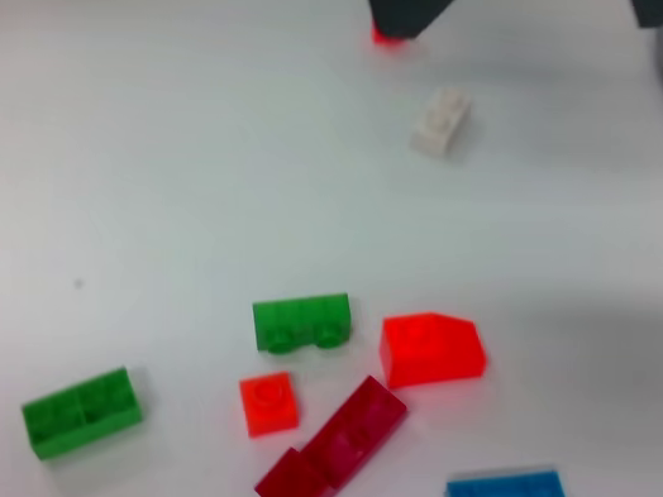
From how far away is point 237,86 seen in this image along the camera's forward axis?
34.8 cm

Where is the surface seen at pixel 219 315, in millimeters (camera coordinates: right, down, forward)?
(-39, 23, 268)

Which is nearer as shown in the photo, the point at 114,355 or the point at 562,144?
the point at 114,355

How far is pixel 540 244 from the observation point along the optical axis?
11.38 inches

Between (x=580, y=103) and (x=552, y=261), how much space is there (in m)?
0.092

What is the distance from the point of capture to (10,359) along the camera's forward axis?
0.834ft

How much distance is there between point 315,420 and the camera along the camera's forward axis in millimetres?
241

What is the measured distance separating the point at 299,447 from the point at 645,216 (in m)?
0.161

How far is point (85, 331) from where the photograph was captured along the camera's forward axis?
262 mm

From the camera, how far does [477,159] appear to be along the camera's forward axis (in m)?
0.318

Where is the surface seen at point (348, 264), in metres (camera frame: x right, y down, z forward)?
(0.006, 0.006, 0.283)

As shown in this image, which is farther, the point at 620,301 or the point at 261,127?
the point at 261,127

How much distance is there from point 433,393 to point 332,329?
38 mm

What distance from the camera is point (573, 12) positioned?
1.253 ft

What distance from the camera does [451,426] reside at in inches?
9.51

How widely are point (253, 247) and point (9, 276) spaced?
0.088 meters

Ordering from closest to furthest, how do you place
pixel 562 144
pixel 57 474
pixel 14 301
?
pixel 57 474 → pixel 14 301 → pixel 562 144

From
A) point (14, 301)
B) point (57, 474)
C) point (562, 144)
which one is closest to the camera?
point (57, 474)

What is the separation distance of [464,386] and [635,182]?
12.0cm

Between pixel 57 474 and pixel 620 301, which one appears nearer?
pixel 57 474

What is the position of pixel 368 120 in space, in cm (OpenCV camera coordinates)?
(1.6, -5.6, 33.3)

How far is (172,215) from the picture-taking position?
0.298 meters

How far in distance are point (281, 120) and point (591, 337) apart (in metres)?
0.156
